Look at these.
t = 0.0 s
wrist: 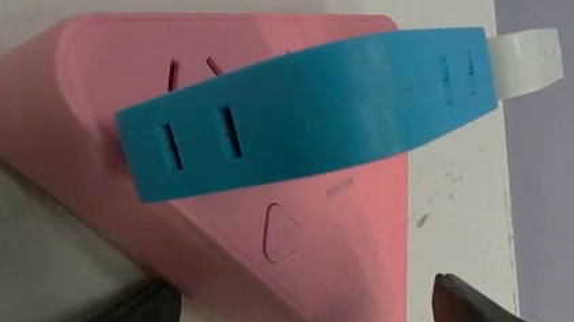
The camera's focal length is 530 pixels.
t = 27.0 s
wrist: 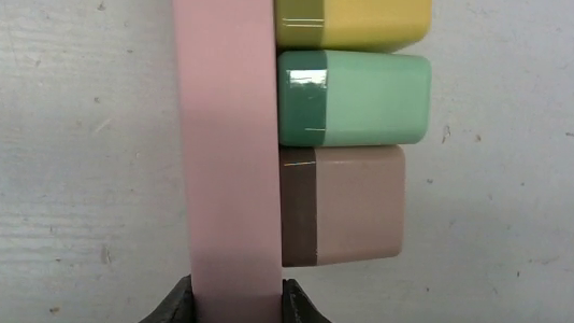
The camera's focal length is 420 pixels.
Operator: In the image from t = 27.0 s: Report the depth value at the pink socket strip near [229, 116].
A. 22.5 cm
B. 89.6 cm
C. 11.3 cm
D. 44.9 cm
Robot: C
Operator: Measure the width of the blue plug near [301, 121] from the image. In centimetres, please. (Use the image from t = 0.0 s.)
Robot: 1.5 cm
